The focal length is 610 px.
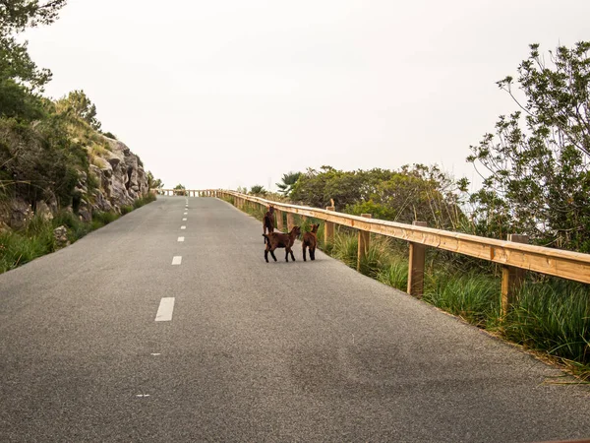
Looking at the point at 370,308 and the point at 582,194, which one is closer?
the point at 370,308

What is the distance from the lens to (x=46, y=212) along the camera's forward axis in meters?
20.2

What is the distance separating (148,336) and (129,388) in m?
1.75

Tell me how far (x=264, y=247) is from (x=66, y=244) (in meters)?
5.93

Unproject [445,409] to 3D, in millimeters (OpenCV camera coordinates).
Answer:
(1073, 1332, 4352)

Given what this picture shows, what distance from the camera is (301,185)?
3450cm

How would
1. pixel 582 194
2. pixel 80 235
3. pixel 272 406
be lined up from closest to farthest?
pixel 272 406
pixel 582 194
pixel 80 235

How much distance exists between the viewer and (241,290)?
30.9 feet

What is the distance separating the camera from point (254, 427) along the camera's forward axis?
13.2 ft

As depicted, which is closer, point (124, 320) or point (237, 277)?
point (124, 320)

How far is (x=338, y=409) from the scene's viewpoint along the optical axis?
14.3ft

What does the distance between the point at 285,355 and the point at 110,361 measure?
5.27 feet

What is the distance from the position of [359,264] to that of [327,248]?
3.12 metres

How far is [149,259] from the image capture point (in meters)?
13.5

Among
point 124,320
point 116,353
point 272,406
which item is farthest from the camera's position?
point 124,320

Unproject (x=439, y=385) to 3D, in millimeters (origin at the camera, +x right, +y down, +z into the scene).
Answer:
(1150, 1307, 4887)

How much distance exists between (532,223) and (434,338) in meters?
4.97

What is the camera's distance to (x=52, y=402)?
4543 mm

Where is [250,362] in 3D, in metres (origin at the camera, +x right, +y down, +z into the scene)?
(-0.40, 1.27, 5.52)

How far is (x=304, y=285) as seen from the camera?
9.88 metres

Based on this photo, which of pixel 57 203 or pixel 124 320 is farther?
pixel 57 203

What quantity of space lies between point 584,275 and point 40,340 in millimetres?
5382

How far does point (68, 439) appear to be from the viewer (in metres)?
3.86
